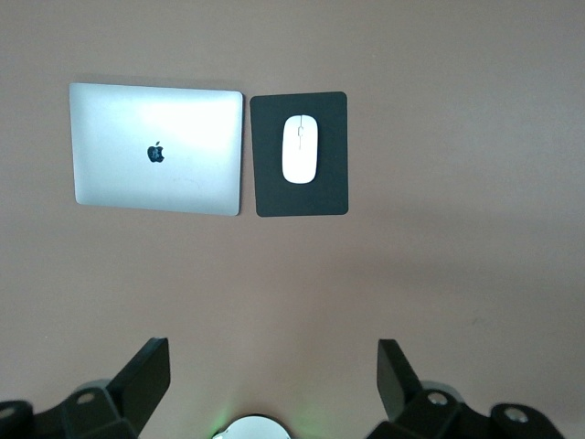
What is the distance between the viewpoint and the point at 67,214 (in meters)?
0.66

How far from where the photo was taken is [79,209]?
0.66 meters

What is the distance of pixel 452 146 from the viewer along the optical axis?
1.969 feet

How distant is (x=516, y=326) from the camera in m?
0.66

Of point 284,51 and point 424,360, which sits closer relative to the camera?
point 284,51

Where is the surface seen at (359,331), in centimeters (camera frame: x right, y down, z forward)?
(12.3, 20.6, 67.5)

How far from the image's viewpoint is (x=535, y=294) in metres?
0.64

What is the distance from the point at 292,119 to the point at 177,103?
20.0 cm

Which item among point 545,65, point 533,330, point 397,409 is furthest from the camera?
point 533,330

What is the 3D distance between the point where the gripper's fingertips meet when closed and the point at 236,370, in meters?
0.60

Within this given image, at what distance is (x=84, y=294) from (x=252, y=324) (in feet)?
1.11

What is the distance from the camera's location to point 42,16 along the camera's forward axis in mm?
597

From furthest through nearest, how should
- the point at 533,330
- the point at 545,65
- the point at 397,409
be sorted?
the point at 533,330 > the point at 545,65 > the point at 397,409

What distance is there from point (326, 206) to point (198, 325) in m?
0.34

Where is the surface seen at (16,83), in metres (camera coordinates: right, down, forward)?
(-0.492, -0.247, 0.621)

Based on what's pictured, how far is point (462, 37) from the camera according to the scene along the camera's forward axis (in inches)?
22.30

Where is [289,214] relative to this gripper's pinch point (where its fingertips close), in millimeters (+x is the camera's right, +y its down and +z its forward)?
(-1, -78, 474)

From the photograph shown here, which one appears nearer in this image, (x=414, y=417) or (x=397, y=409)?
(x=414, y=417)

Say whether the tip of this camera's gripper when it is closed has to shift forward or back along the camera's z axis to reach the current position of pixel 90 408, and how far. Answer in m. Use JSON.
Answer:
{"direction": "back", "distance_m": 0.065}

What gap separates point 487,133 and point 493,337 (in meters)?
0.38

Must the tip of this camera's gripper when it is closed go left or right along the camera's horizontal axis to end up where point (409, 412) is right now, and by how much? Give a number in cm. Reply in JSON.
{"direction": "right", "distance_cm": 4.3}

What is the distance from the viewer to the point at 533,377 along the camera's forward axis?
2.211 ft

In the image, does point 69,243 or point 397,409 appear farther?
point 69,243

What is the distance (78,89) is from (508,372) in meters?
0.95

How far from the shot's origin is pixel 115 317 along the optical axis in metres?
0.70

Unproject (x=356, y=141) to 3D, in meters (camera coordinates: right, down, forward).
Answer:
(0.104, -0.141, 0.607)

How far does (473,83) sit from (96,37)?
0.64m
